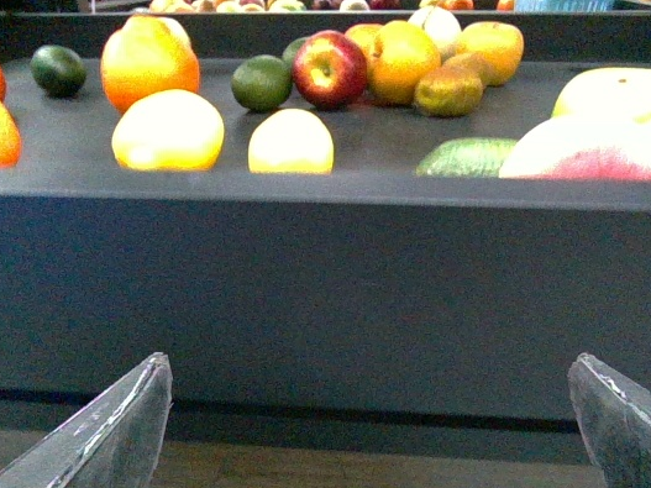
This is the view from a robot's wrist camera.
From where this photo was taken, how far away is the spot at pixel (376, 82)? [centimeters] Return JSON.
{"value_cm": 55.9}
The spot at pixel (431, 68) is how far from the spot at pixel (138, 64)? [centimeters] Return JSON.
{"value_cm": 31.2}
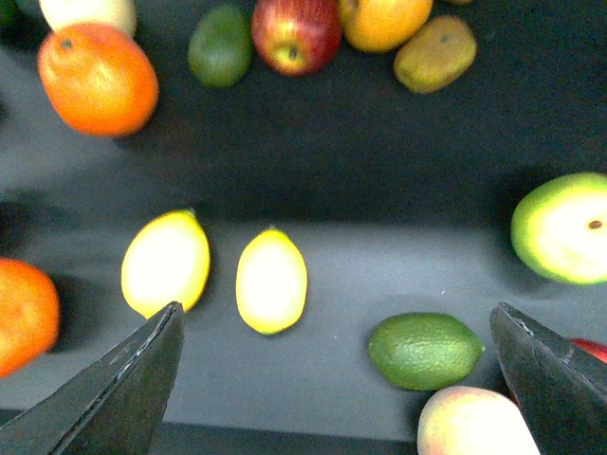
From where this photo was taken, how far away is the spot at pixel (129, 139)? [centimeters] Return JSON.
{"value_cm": 38.0}
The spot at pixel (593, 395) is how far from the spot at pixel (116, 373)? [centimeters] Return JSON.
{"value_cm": 8.9}
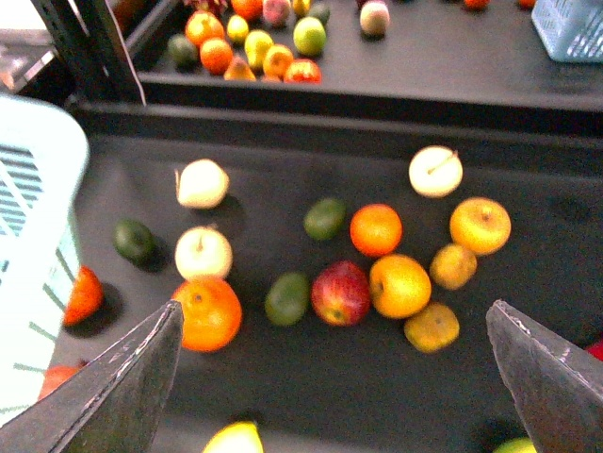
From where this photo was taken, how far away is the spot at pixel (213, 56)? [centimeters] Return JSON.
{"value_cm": 90.3}
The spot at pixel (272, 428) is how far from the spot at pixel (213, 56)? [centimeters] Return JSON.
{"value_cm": 82.0}
